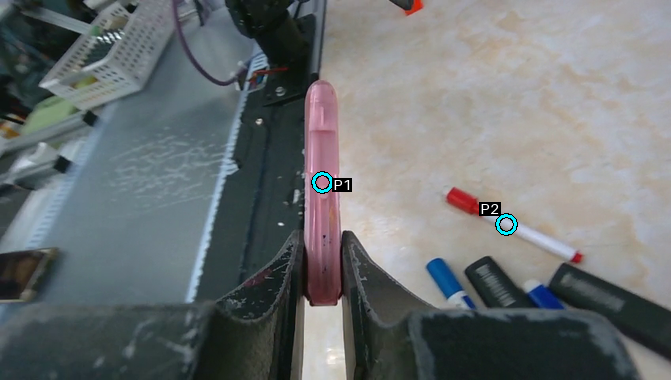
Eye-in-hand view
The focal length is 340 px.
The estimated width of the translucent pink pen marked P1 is 12 mm.
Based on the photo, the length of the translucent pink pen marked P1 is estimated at 82 mm.
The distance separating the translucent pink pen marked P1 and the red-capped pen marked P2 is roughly 200 mm.
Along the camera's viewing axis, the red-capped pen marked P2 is 265 mm out.
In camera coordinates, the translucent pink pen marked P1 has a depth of 122 mm.
